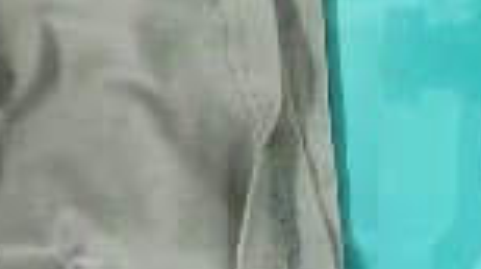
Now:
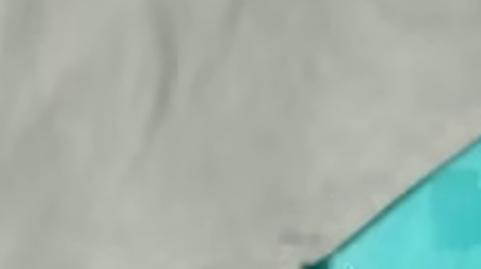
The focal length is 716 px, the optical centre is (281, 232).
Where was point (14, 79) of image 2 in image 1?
out of view
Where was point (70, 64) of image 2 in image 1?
out of view
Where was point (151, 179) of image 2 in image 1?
out of view
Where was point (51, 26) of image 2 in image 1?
out of view
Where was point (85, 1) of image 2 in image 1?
out of view
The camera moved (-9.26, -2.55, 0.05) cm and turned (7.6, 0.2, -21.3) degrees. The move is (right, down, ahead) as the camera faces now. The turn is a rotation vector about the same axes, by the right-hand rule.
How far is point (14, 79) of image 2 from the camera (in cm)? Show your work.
In image 1: out of view, so can't triangulate
Depth ≈ 35.6 cm
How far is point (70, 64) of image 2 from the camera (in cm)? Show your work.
In image 1: out of view, so can't triangulate
Depth ≈ 34.4 cm
